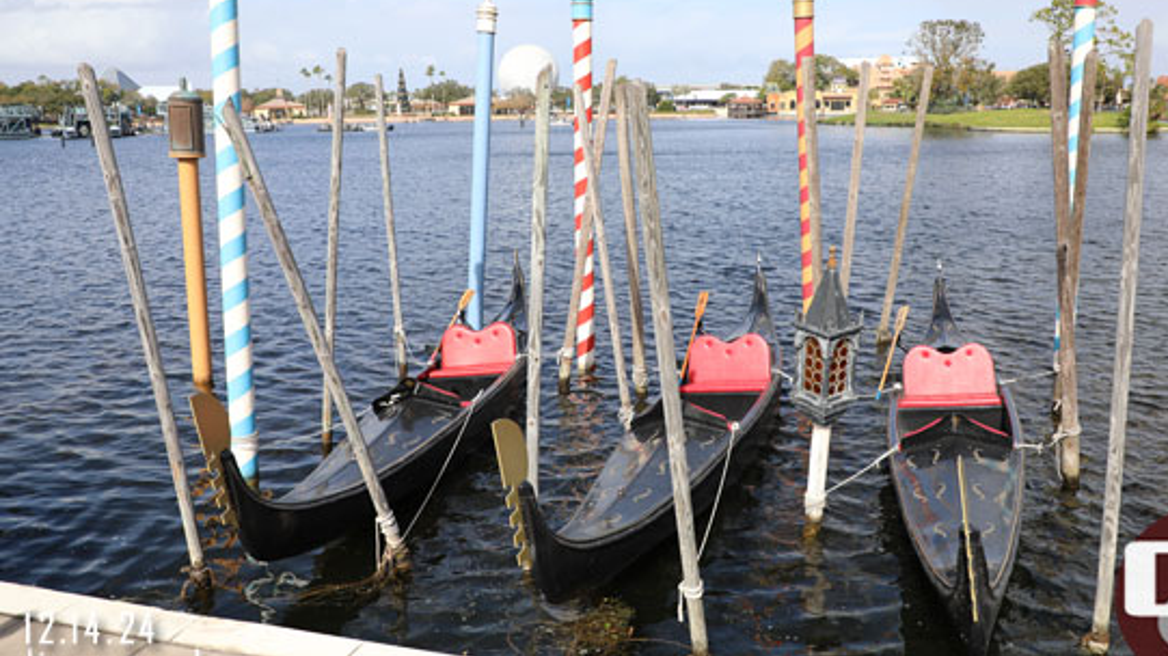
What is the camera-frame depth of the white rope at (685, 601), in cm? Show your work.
Opposite edges: (687, 580), (687, 622)
Physical size across the view ≈ 34.8 cm
Size in the image = 622 - 580 = 42 px
Focal length ≈ 860 px
Depth = focal length * physical size / size in the image = 860 * 34.8 / 42 = 712.6 cm
